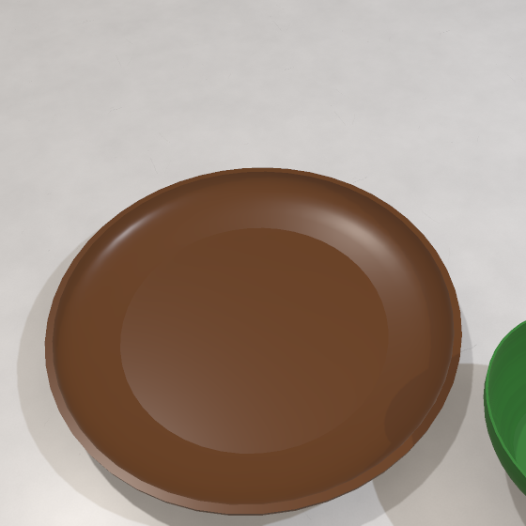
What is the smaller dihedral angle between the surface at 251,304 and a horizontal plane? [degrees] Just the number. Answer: 0
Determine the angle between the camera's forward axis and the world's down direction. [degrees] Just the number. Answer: 40
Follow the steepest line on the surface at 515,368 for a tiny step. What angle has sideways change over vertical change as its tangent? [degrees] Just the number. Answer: 27
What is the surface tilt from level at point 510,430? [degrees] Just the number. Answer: 50
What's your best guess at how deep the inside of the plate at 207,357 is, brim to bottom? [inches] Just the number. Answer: 0.9
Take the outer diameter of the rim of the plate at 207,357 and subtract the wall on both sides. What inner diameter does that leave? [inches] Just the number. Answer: 9.9
